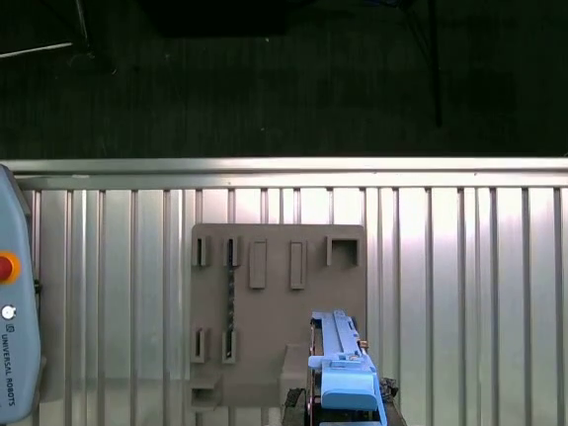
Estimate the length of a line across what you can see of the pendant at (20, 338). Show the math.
Physical span ≈ 25.5 cm
Edge pixels: (20, 192), (20, 420)
Apparent span = 420 - 192 = 228 px
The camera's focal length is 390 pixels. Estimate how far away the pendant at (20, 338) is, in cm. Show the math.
Distance from the camera = focal length * physical span / apparent span = 390 * 25.5 / 228 = 43.6 cm
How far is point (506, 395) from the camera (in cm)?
46.7
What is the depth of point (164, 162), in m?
0.470
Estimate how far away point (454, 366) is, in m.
0.468
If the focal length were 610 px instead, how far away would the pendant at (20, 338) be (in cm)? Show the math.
Distance from the camera = focal length * physical span / apparent span = 610 * 25.5 / 228 = 68.2 cm
